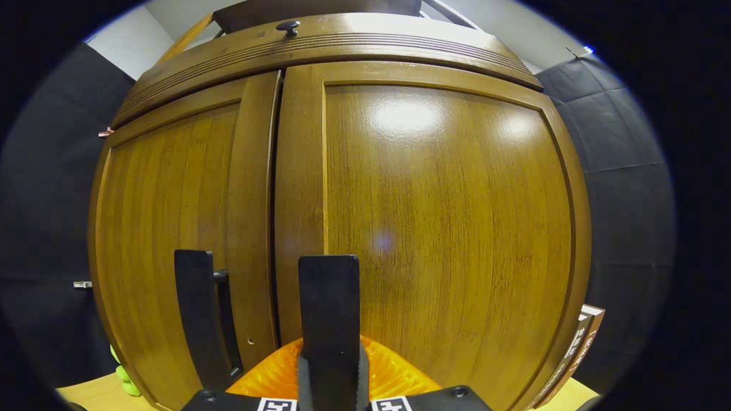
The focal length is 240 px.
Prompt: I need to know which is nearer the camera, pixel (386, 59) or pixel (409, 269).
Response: Pixel (409, 269).

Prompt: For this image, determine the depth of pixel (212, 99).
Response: 16.7 cm.

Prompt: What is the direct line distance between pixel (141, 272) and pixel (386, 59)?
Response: 32.5 cm.

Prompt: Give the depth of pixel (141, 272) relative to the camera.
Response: 13.4 cm.

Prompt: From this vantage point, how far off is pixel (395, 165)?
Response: 15.2 cm.

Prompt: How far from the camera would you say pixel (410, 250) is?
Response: 14.2 cm.

